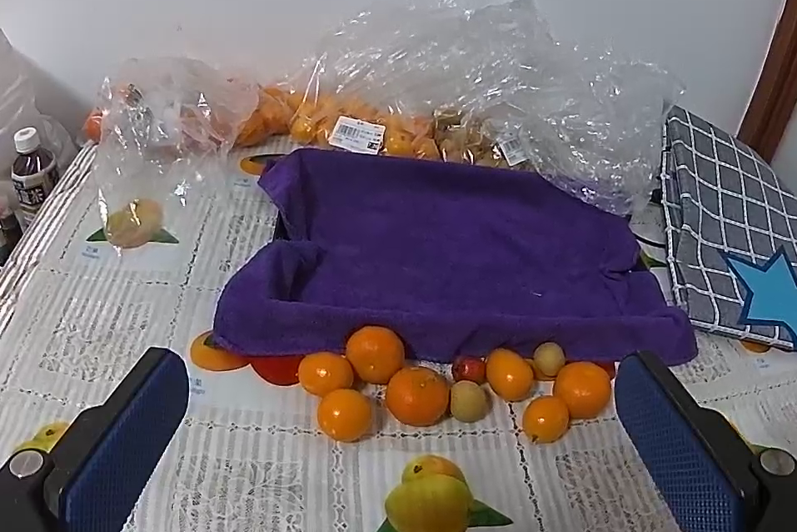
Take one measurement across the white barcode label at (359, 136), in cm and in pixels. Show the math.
Real span ≈ 5.8 cm
Opposite edges: (332, 129), (381, 142)
Span in pixels = sqrt((381 - 332)^2 + (142 - 129)^2) = 51 px
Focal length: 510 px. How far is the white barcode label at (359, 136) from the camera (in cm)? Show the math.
Depth = focal length * real span / span in pixels = 510 * 5.8 / 51 = 58.0 cm
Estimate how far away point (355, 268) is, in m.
0.426
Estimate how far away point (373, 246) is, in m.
0.454
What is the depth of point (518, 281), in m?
0.443
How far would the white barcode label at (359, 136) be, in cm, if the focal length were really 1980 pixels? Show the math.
Depth = focal length * real span / span in pixels = 1980 * 5.8 / 51 = 225.2 cm
